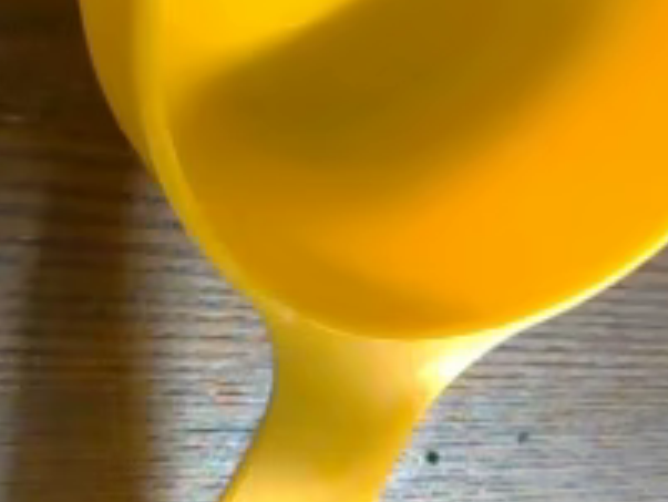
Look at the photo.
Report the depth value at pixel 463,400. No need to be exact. Around 14 cm
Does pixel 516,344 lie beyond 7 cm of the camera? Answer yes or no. Yes
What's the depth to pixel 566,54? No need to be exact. Around 11 cm
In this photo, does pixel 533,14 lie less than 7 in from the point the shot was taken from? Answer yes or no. Yes
